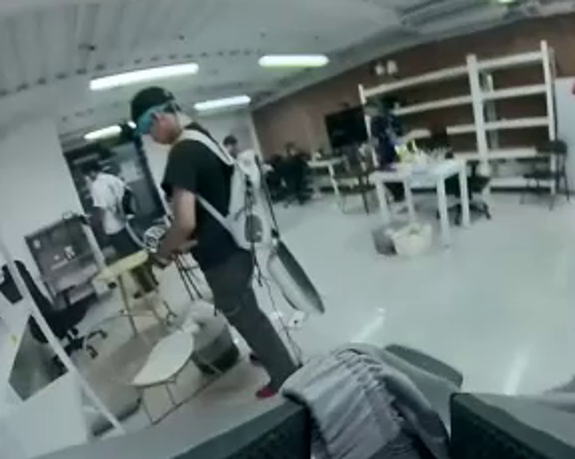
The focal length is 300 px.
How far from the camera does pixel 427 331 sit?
5.873ft

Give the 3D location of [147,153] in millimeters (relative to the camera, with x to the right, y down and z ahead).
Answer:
(-2705, -1437, 5837)

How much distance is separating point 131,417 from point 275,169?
491.2 centimetres

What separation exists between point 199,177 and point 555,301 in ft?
7.46

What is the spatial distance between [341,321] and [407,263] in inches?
36.69

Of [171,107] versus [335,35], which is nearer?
[171,107]

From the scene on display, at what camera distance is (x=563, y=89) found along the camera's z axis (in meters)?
2.50

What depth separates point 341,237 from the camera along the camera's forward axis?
3.73 metres

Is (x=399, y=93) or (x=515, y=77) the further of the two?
(x=399, y=93)

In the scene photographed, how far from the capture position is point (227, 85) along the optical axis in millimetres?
5492

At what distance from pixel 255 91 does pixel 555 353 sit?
588.0 cm

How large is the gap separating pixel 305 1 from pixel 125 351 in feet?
13.13

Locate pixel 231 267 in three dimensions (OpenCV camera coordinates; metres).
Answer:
(-0.238, 0.157, 1.305)

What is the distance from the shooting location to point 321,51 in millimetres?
4754

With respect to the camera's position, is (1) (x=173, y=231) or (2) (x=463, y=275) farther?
(2) (x=463, y=275)

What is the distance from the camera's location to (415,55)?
430.0 cm

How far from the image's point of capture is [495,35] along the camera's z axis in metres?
3.24

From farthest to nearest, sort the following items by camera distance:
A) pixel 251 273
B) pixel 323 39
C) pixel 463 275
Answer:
pixel 323 39
pixel 463 275
pixel 251 273

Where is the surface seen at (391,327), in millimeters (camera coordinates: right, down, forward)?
(707, 697, 1965)

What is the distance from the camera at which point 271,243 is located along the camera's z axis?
1.33 metres

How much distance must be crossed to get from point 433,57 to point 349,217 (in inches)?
114.99

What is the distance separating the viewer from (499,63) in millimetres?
3105

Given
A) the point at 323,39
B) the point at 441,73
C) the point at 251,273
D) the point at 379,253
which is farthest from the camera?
the point at 323,39
